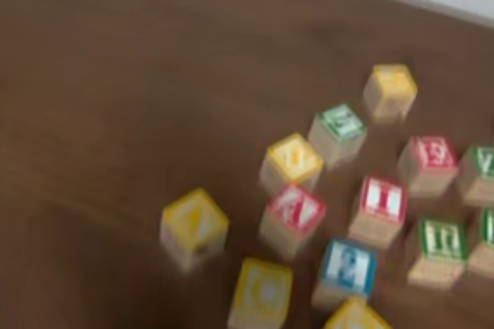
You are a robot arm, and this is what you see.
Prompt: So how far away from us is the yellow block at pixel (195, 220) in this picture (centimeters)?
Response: I'd say 33.9 centimeters.

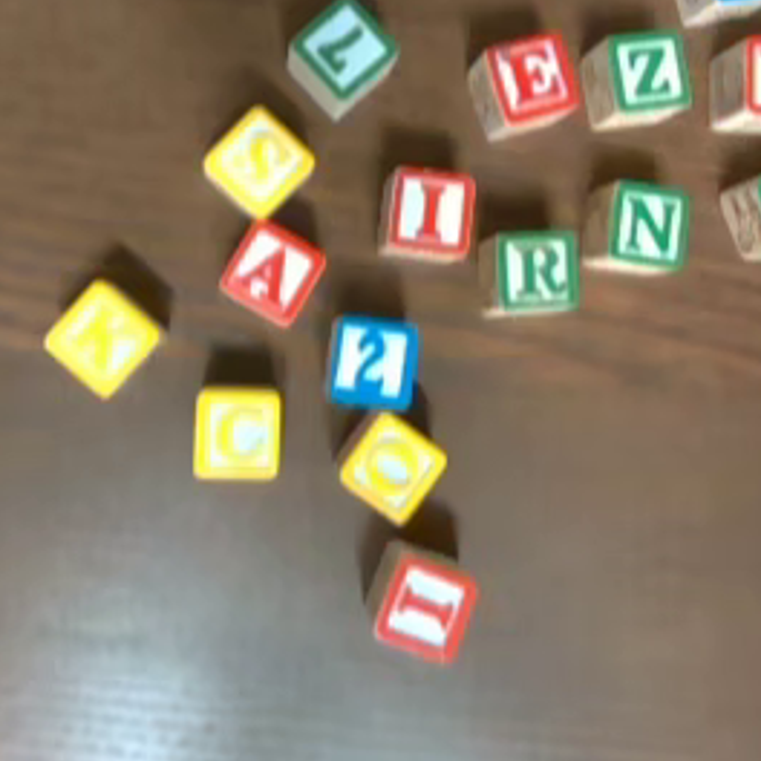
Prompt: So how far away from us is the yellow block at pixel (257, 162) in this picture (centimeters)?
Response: I'd say 33.8 centimeters.

